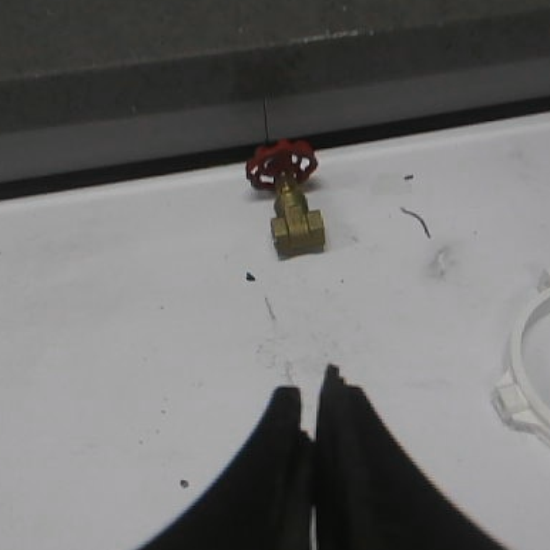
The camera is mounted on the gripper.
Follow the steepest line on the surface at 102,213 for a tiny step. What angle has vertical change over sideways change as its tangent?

About 0 degrees.

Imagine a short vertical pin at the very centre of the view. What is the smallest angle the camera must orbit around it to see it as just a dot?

About 40 degrees.

